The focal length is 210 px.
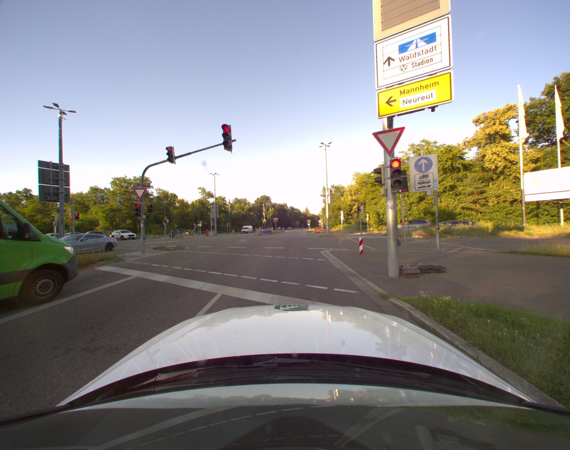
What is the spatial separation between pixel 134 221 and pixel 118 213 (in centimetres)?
455

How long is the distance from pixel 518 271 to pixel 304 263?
6120 millimetres

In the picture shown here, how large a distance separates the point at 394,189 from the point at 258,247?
10681 mm

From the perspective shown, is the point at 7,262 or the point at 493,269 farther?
the point at 493,269

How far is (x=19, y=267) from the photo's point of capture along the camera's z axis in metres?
3.99

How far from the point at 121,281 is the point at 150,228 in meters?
66.1

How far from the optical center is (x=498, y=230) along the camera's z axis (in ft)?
51.7

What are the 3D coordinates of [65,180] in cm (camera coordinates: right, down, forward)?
(-2385, -453, 2280)

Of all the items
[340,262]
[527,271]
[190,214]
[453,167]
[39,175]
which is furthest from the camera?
[190,214]

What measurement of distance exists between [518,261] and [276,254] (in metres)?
9.01

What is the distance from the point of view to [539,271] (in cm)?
560

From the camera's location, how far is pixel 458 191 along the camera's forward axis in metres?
39.9

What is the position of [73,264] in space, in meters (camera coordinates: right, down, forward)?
(-5.07, 0.96, 5.03)

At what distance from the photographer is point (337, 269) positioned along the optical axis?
721cm

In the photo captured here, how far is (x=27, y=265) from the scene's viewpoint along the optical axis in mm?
4105

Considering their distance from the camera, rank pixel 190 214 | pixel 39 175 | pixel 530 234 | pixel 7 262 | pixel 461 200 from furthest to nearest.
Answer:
pixel 190 214 > pixel 461 200 > pixel 39 175 > pixel 530 234 > pixel 7 262

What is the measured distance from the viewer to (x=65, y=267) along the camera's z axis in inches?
193

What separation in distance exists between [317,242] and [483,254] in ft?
31.5

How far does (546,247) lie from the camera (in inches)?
323

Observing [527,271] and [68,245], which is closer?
[68,245]

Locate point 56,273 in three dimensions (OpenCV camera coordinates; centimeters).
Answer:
(-506, 107, 465)

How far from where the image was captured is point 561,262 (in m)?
6.56

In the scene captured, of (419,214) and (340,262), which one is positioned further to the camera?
(419,214)
